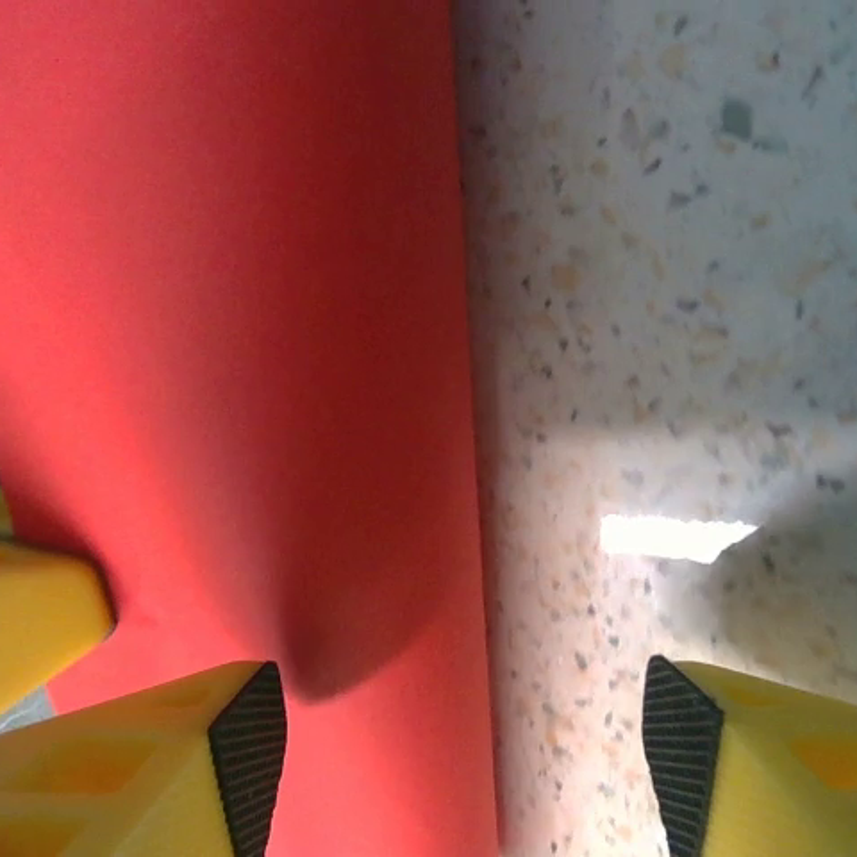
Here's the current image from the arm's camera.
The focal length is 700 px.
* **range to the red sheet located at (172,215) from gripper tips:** 7 centimeters
